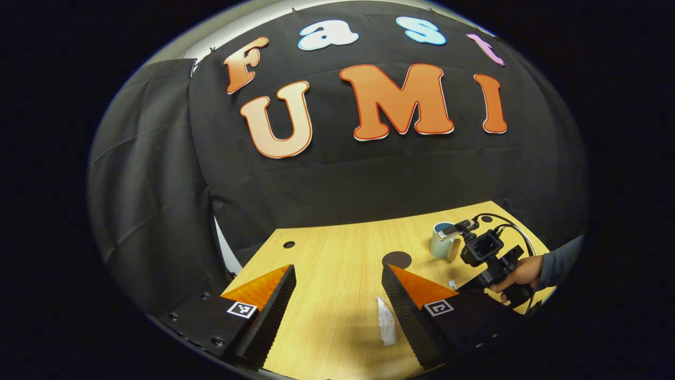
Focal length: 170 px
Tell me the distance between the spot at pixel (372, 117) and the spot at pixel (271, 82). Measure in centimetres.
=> Roughly 45.1 centimetres in a straight line.
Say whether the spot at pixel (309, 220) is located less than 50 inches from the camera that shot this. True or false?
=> true
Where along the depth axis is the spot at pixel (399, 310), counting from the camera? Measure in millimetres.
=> Around 83 millimetres.
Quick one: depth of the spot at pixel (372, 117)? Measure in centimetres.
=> That's 51.5 centimetres.
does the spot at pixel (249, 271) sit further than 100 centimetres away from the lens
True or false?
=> false
